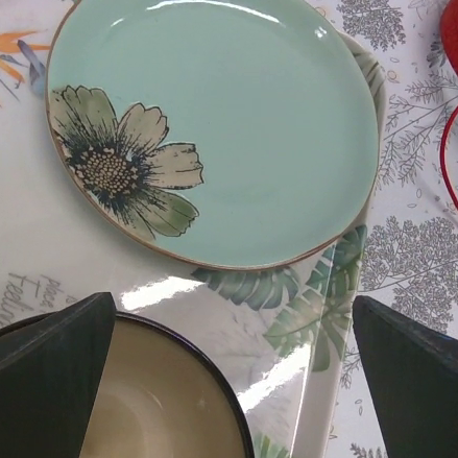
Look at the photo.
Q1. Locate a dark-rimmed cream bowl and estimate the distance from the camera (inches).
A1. (161, 428), 7.7 inches

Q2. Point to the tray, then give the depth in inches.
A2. (234, 303), 9.3 inches

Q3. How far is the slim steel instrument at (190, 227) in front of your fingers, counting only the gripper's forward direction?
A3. I can't see the slim steel instrument here.

